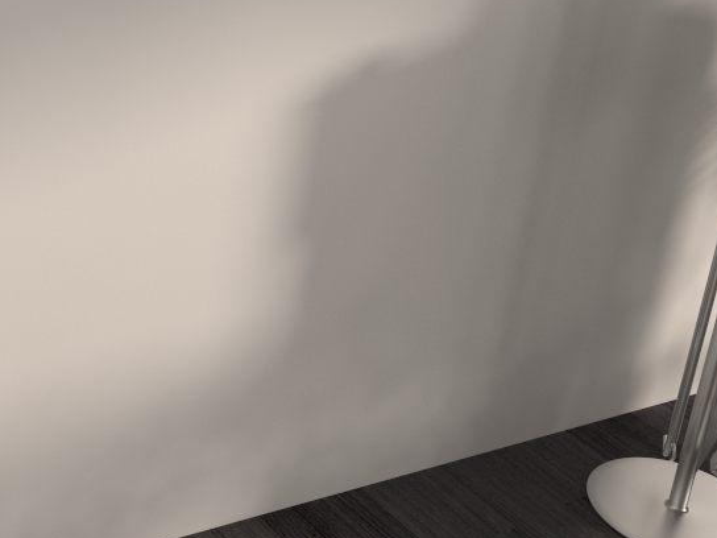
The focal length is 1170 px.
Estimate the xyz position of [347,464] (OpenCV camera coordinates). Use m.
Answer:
(-0.02, 0.39, 2.41)

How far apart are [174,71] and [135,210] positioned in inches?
9.1

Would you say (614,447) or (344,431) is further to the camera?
(614,447)

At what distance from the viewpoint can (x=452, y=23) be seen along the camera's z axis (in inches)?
83.4

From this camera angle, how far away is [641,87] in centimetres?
250

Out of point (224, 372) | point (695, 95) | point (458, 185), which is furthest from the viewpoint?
point (695, 95)

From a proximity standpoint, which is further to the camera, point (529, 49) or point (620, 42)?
point (620, 42)

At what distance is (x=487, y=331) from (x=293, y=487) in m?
0.52

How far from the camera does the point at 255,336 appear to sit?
2137 millimetres

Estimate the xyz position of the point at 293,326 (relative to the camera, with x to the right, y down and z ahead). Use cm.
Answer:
(-12, 10, 218)

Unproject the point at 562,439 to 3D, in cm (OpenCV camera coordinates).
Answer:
(48, 40, 277)

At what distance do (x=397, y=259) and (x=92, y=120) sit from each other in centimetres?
71

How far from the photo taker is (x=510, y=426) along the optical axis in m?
2.69

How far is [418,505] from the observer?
7.96 ft

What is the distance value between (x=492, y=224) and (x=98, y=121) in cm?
91

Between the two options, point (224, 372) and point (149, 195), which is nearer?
point (149, 195)

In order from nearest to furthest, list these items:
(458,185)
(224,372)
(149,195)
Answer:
(149,195), (224,372), (458,185)

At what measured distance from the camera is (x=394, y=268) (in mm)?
2274

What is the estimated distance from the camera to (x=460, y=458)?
2.62 m

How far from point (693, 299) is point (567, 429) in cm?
48

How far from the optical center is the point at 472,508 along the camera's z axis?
245 centimetres

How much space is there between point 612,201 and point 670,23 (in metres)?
0.42

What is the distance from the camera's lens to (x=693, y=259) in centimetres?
288
